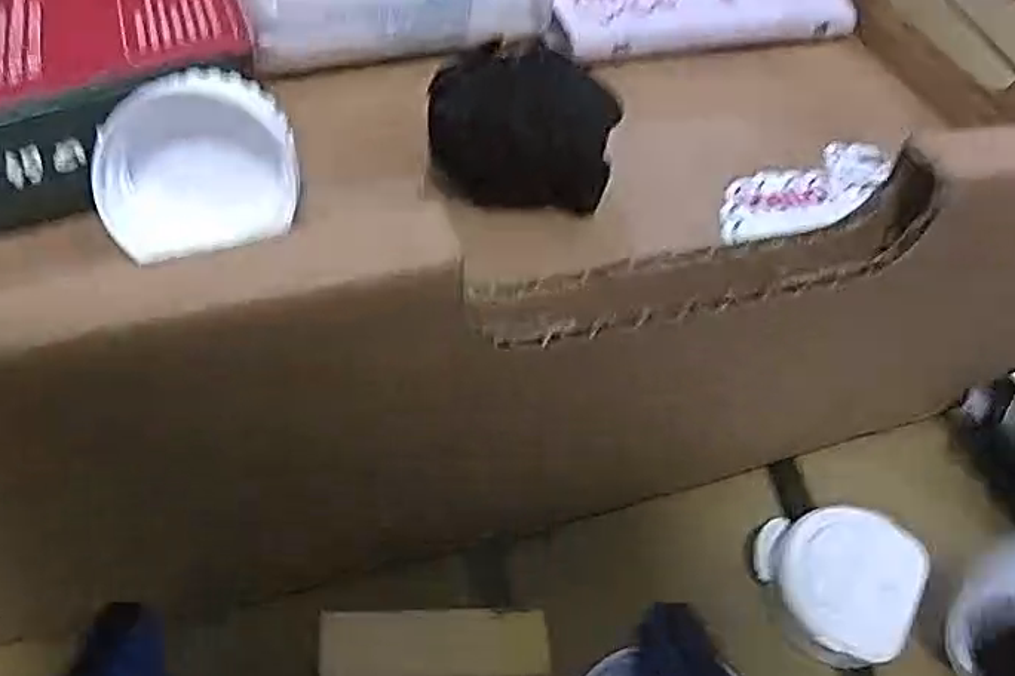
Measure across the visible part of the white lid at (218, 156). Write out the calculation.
Physical size ≈ 4.0 cm
Endpoints: (93, 183), (295, 141)
Size in pixels = √((295 - 93)² + (183 - 141)²) = 206 px
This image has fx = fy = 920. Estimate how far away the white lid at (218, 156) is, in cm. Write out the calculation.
Distance = focal length · physical size / size in pixels = 920 · 4.0 / 206 = 17.9 cm
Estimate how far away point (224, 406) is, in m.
0.100
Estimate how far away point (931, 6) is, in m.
0.289
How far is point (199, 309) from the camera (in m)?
0.088
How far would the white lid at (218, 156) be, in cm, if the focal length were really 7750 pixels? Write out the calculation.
Distance = focal length · physical size / size in pixels = 7750 · 4.0 / 206 = 150.5 cm
